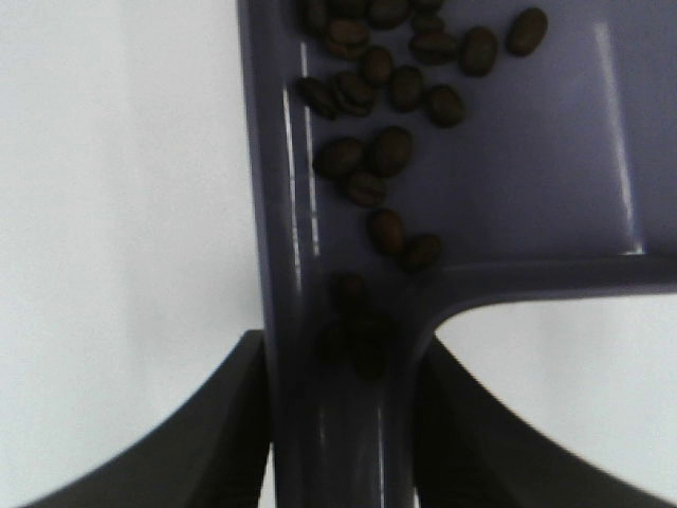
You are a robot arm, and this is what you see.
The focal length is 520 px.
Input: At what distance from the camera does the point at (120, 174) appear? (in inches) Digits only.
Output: 7.3
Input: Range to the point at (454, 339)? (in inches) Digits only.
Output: 7.6
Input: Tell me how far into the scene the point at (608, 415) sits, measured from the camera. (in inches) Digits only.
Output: 7.8
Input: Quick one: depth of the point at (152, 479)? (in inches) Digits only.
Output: 2.5
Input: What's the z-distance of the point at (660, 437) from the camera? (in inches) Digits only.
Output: 7.9
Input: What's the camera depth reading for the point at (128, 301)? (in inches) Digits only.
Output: 7.4
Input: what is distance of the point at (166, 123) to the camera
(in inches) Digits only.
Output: 7.3
